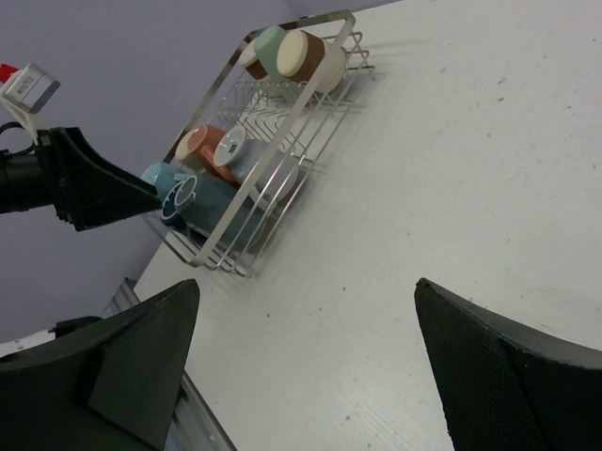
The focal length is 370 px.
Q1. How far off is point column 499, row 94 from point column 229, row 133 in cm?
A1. roughly 34.6 centimetres

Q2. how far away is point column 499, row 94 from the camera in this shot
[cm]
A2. 41.0 centimetres or so.

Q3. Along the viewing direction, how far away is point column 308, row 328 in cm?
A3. It's roughly 43.6 centimetres from the lens.

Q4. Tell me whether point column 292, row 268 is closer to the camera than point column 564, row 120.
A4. no

